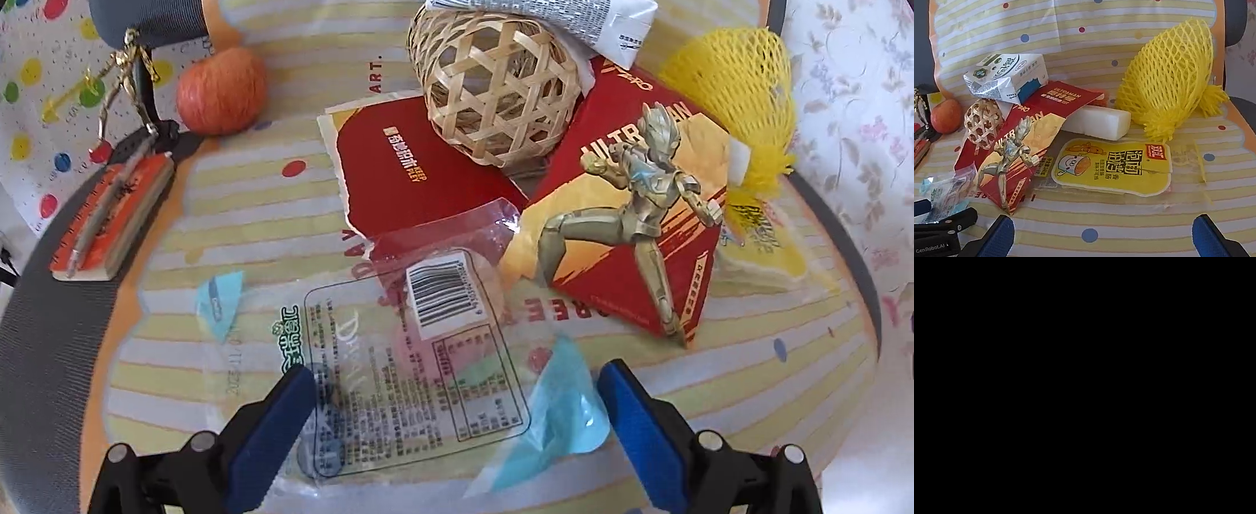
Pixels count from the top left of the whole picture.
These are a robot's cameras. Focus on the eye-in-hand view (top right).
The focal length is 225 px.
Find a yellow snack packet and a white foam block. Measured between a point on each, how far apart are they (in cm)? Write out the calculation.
Yellow snack packet: at (1114, 167), depth ≈ 23.5 cm
White foam block: at (1096, 122), depth ≈ 25.9 cm
Difference in the image plane ≈ 5.5 cm
Depth difference = 25.9 - 23.5 = 2.4 cm
Total distance = √(difference in the image plane² + depth difference²) = √(5.5² + 2.4²) = 6.0 cm
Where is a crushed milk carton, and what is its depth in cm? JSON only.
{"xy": [1005, 77], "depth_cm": 23.5}
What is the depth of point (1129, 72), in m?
0.340
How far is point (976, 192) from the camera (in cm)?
23.9
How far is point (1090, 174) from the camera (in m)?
0.231
